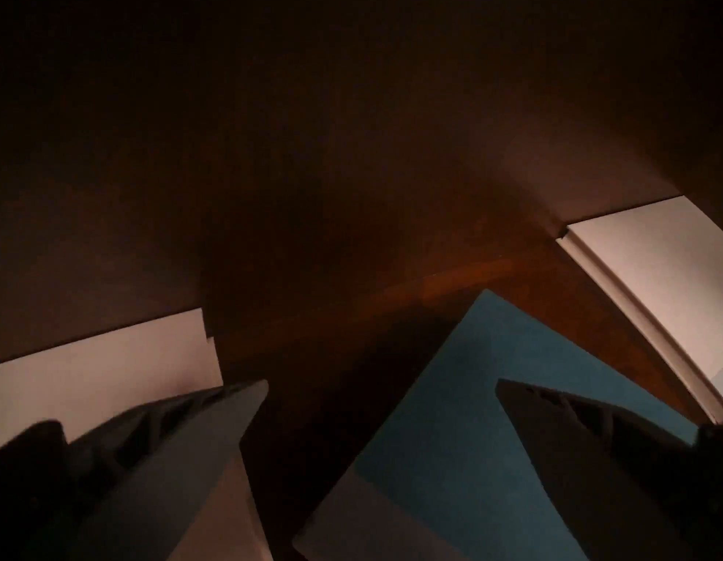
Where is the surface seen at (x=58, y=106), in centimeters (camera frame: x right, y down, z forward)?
(-9.2, -5.3, 9.2)

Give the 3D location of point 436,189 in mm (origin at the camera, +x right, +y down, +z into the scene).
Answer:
(40, -49, 189)

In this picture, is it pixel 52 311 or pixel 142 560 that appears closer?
pixel 142 560

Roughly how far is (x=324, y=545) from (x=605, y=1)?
26.3 cm

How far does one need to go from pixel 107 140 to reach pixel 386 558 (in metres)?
0.174

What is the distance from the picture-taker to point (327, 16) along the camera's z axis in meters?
0.107

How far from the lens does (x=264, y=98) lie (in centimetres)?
12.0

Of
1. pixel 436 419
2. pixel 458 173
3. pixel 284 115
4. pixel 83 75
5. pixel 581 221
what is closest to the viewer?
pixel 83 75

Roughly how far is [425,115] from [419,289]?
0.123m

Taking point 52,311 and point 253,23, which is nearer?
point 253,23

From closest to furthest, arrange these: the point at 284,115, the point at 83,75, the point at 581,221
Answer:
the point at 83,75, the point at 284,115, the point at 581,221

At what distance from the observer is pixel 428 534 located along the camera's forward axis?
0.408ft

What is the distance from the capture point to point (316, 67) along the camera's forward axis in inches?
4.66

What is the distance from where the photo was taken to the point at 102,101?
98mm

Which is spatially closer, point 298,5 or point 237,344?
point 298,5

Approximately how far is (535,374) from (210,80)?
7.46 inches

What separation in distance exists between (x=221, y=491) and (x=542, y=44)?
231mm

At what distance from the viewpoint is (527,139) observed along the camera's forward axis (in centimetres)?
18.8

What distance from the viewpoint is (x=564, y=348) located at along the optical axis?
7.29 inches

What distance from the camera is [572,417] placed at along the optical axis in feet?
0.242

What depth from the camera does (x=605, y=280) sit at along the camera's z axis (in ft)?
0.858

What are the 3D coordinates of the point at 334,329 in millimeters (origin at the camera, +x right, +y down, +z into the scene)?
(-17, 30, 217)

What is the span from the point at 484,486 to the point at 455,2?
18.9 centimetres
